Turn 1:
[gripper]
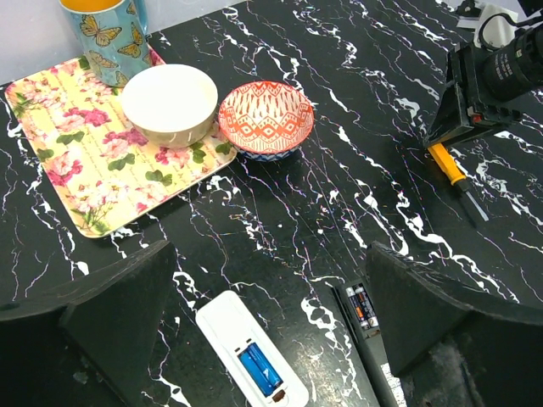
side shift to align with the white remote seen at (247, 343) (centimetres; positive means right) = -2.3
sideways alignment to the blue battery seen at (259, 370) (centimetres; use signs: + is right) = -1.1
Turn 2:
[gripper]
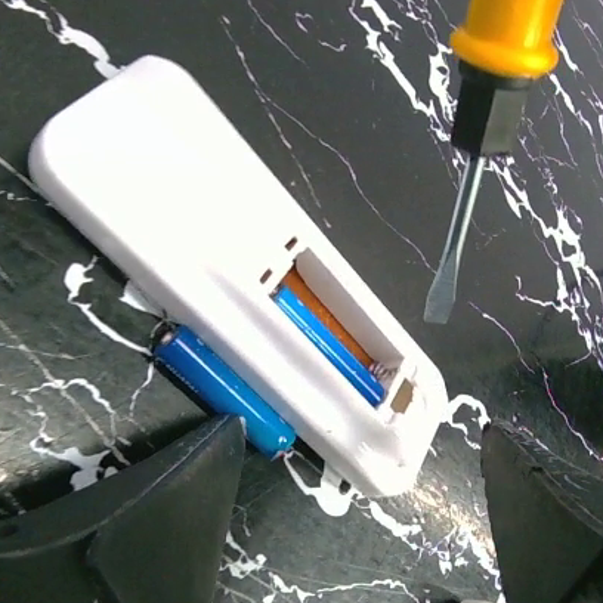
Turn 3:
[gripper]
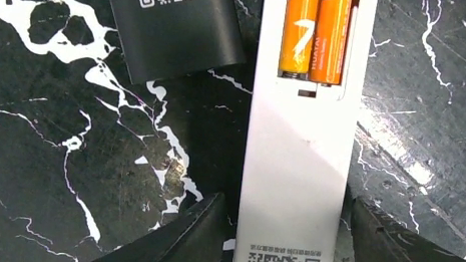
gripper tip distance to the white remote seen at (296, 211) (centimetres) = 1.5
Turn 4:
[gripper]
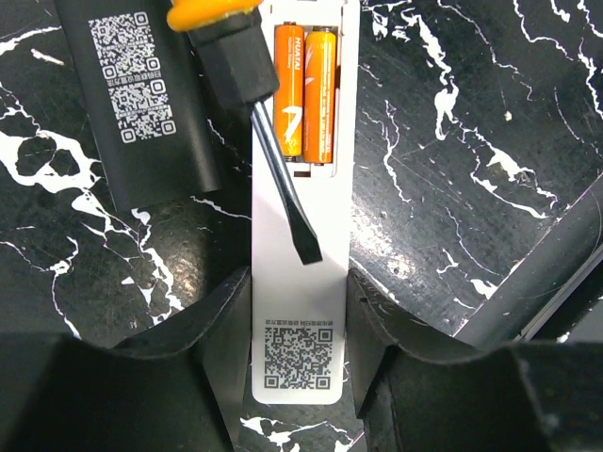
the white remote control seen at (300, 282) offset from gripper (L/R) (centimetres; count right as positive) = 0.1
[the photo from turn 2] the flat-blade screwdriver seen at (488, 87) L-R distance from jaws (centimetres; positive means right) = 2.4
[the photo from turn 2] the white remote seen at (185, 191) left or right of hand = left
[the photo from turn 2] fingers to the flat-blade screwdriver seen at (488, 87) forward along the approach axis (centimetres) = 2.0
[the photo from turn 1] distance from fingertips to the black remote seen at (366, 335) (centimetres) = 23.8
